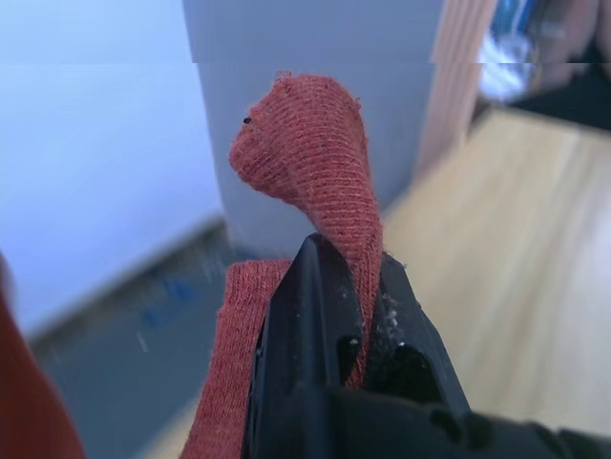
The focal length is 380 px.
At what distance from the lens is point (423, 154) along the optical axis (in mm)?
461

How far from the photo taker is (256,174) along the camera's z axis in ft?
0.30

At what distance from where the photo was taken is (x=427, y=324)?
2.64 inches

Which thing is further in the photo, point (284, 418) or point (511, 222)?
point (511, 222)

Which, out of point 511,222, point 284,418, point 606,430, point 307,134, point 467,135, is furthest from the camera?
point 467,135

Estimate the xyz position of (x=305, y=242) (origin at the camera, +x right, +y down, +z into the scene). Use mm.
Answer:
(0, 3, 78)

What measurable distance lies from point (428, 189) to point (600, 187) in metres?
0.13

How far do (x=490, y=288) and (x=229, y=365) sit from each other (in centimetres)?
20.1

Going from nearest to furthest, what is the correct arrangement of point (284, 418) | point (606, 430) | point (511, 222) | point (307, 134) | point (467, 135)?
point (284, 418), point (307, 134), point (606, 430), point (511, 222), point (467, 135)

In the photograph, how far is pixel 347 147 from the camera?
0.08 m

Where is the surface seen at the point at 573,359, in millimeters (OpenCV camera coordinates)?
(138, 67, 189)

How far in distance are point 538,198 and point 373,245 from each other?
276 millimetres

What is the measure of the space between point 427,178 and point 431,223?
65 mm

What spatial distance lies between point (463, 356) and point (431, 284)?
55mm

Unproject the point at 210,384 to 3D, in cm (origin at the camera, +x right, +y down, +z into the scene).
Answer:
(-2.2, 3.6, 8.5)

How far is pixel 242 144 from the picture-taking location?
0.301 feet

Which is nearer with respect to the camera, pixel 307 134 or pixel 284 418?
pixel 284 418

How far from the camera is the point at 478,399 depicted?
18.6 cm

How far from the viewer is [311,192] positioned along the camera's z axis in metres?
0.08

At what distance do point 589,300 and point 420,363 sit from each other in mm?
209

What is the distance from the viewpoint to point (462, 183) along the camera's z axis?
326 millimetres

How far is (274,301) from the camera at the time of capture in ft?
0.23

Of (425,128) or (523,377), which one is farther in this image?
(425,128)
